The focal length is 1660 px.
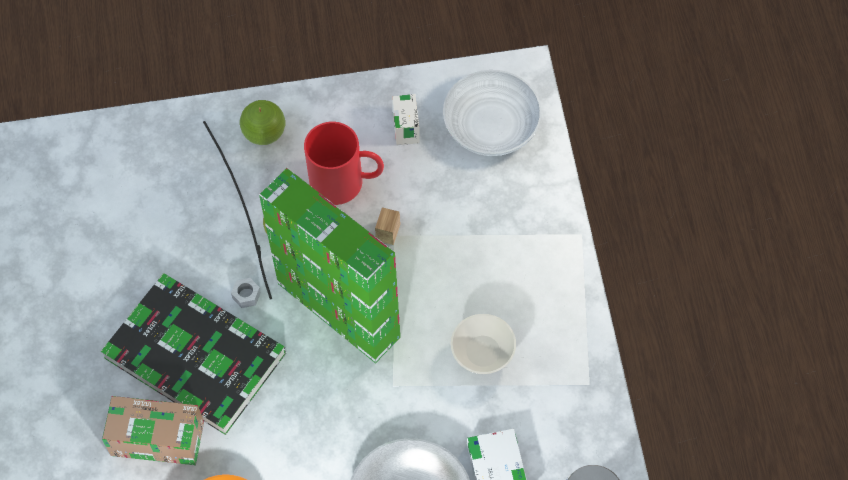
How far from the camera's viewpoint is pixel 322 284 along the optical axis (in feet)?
7.862

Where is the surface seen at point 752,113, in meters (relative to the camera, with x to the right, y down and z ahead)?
(0.688, -0.265, 3.473)

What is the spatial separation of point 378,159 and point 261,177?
0.689 feet

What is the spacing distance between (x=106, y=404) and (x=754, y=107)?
1.629 metres

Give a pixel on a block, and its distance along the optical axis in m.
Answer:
(387, 225), 2.555 m

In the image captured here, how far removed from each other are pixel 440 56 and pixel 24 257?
4.066ft

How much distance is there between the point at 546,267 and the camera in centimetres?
256.6

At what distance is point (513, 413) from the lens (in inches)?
96.73

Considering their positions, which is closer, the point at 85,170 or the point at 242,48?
the point at 85,170

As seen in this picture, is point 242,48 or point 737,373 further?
point 242,48

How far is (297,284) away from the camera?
248.5cm

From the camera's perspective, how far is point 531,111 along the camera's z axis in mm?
2673

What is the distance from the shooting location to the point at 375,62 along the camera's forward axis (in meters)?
3.544

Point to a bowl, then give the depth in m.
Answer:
[492,112], 2.691 m

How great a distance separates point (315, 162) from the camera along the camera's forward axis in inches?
103.65

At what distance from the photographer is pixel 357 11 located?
3605mm

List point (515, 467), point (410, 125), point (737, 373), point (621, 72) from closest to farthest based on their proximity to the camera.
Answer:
1. point (515, 467)
2. point (410, 125)
3. point (737, 373)
4. point (621, 72)

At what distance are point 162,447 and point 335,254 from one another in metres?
0.393

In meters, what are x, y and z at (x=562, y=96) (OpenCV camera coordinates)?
(0.292, -0.303, 3.498)
